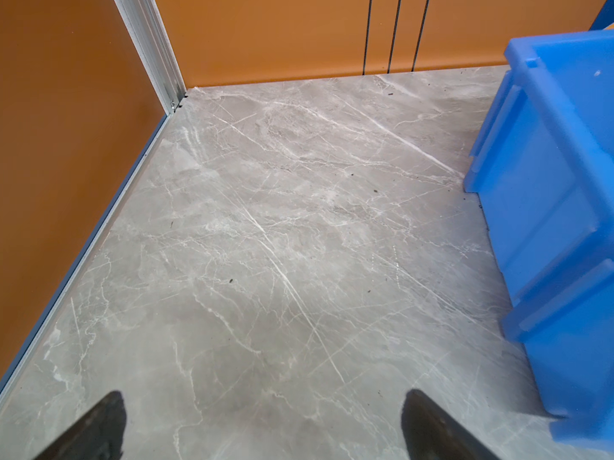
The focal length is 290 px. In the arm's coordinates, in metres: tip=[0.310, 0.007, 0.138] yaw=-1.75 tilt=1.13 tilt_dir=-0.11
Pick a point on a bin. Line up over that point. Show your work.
Bin: pixel (575, 176)
Where the gripper would land: (295, 447)
Error right in the picture ≈ 0.160 m
Error up in the picture ≈ 0.097 m
Picture right, in the arm's axes = (cos(yaw), sin(yaw)) = (cos(-1.75), sin(-1.75)) = (-0.178, -0.984)
Picture up, in the arm's axes = (-sin(yaw), cos(yaw)) = (0.984, -0.178)
Move = error right · picture right + error up · picture up = 0.160 · (-0.178, -0.984) + 0.097 · (0.984, -0.178) = (0.067, -0.175) m
Target = tip + move = (0.310, 0.007) + (0.067, -0.175) = (0.377, -0.168) m
Length of the move = √(0.067² + (-0.175)²) = 0.187 m
Already lined up (within 0.02 m)? 0.187 ≥ 0.02, so no
